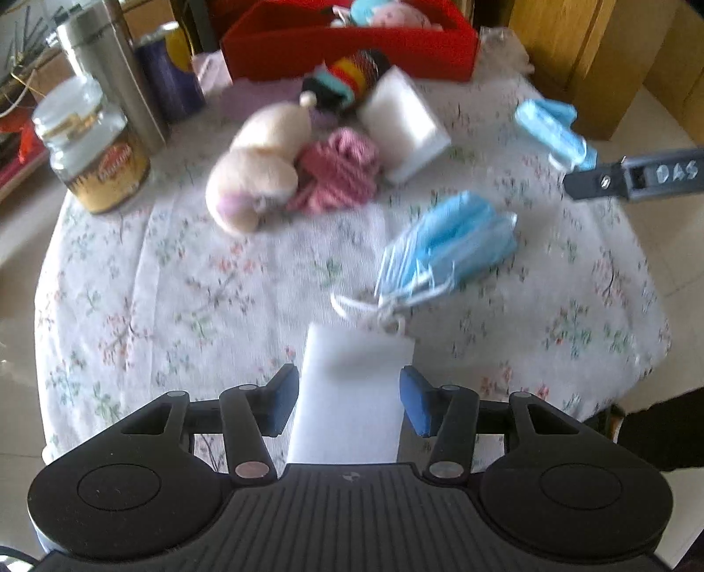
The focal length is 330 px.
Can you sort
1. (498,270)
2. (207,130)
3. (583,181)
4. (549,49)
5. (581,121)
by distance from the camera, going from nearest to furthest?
(583,181) < (498,270) < (207,130) < (549,49) < (581,121)

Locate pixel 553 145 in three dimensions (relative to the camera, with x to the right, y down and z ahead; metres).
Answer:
(0.198, -0.148, 0.253)

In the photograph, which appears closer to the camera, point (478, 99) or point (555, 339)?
point (555, 339)

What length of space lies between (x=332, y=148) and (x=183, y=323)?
154mm

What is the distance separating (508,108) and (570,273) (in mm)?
202

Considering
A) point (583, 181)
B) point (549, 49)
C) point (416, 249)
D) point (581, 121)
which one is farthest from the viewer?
point (581, 121)

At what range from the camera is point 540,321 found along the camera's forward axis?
206 millimetres

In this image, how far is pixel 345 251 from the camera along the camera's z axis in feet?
0.736

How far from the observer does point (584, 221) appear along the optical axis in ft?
0.775

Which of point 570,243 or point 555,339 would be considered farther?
point 570,243

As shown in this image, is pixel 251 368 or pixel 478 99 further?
pixel 478 99

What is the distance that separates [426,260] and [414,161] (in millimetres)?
82

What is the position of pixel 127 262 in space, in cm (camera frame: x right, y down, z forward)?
(-18.2, -2.8, 22.2)

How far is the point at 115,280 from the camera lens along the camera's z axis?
8.49 inches

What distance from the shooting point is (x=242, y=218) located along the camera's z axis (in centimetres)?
20.9

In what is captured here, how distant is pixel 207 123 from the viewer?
287mm

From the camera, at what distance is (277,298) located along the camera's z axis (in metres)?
0.212

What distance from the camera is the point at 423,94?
29.6 centimetres

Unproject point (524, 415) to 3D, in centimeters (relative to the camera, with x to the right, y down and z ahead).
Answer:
(4.8, 3.3, 7.7)

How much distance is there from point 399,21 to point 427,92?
0.295ft

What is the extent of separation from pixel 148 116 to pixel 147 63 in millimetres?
58

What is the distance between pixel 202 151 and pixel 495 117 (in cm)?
29.6

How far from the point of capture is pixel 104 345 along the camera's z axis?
196mm
